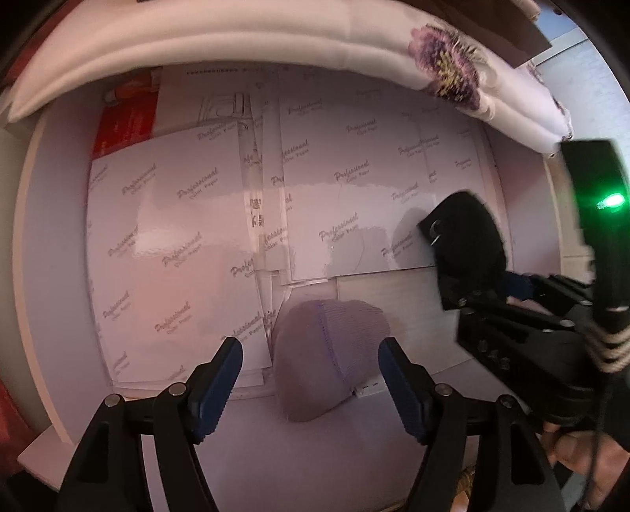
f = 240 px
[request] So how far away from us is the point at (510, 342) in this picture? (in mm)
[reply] 93 mm.
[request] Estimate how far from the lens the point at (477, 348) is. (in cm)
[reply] 11.0 cm.
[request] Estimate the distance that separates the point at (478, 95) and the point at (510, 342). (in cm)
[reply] 13.5 cm.
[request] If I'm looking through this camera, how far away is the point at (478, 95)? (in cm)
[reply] 8.0 cm.
